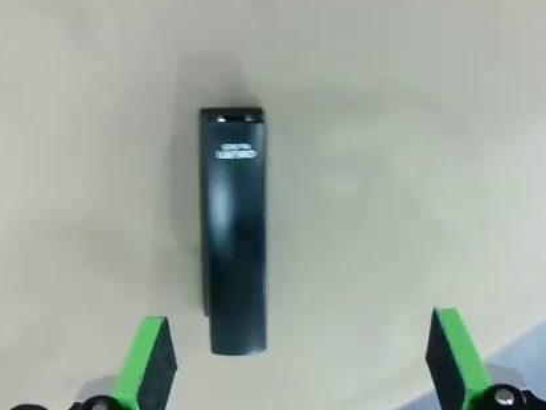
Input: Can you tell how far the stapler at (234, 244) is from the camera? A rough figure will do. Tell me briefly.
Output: Roughly 215 millimeters.
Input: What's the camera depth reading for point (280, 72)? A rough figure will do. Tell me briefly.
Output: Close to 234 millimeters.
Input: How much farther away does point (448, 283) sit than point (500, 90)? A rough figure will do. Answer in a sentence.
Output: My estimate is 41 millimeters.
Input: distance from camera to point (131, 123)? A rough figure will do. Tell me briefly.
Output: Somewhere near 232 millimeters.
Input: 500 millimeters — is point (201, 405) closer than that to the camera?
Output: Yes
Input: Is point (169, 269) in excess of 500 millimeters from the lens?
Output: No
